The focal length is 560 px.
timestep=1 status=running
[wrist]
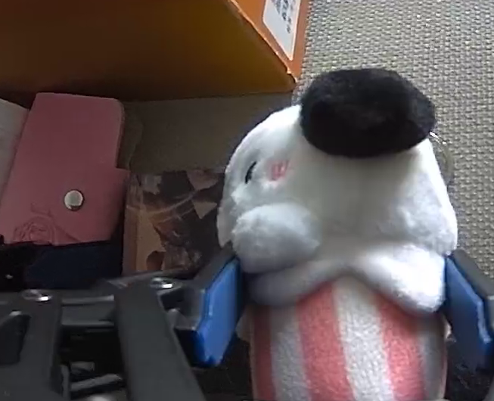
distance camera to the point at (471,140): 21 centimeters.
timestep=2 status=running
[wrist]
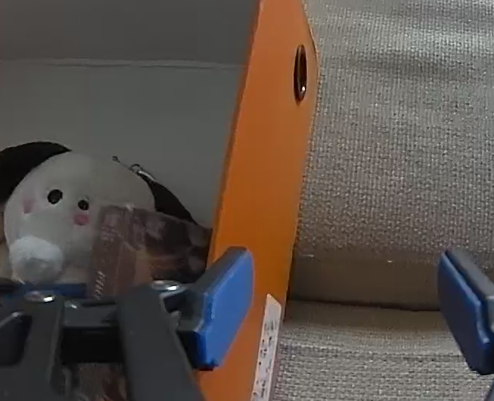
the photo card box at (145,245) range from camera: 23 centimeters.
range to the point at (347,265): 29 centimeters.
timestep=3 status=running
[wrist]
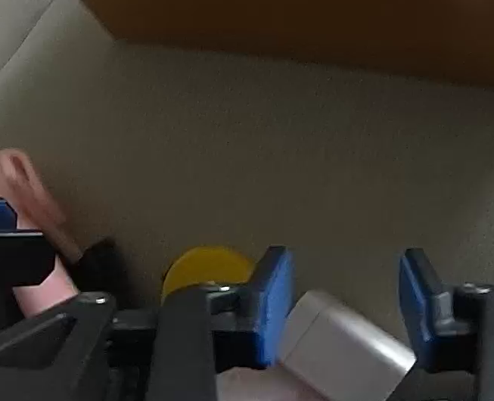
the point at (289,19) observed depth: 29 centimeters.
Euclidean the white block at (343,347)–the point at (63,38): 33 centimeters.
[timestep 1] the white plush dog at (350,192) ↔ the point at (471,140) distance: 12 centimeters.
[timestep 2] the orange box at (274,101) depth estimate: 23 centimeters.
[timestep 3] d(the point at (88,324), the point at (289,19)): 25 centimeters.
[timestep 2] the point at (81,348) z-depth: 9 centimeters.
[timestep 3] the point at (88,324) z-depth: 8 centimeters.
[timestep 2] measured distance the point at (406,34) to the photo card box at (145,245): 20 centimeters.
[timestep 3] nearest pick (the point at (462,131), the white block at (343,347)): The white block at (343,347).
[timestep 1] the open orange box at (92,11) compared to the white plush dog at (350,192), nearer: The white plush dog.
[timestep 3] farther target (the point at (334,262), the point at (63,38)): The point at (63,38).
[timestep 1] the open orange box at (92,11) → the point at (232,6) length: 6 centimeters.
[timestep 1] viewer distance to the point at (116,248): 25 centimeters.
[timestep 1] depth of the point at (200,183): 23 centimeters.
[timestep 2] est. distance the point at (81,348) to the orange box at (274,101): 16 centimeters.
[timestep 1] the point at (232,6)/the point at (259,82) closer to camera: The point at (232,6).
